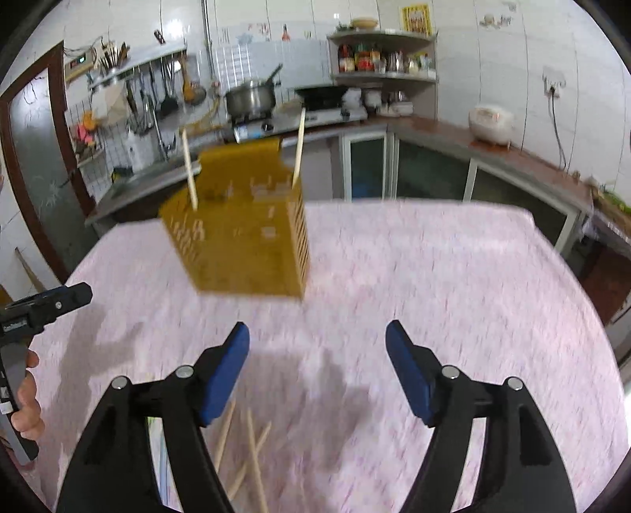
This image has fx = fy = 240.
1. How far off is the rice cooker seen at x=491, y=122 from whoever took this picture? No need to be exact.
78 centimetres
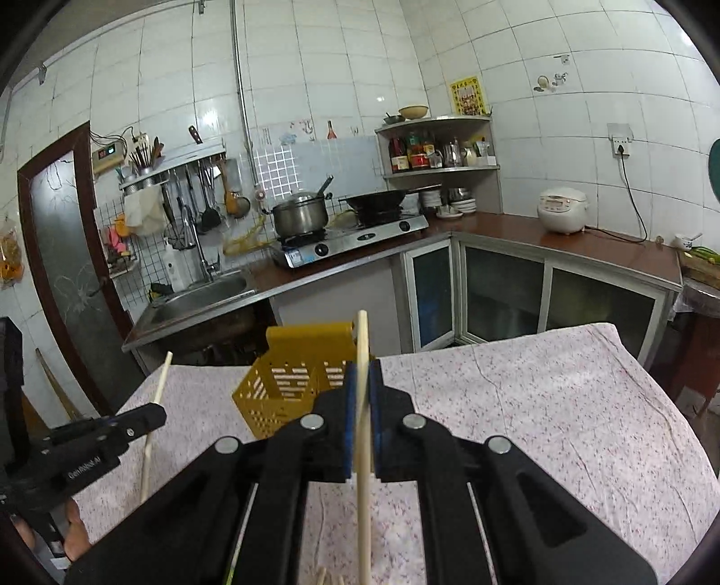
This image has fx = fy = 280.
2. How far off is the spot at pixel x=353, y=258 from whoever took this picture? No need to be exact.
109 centimetres
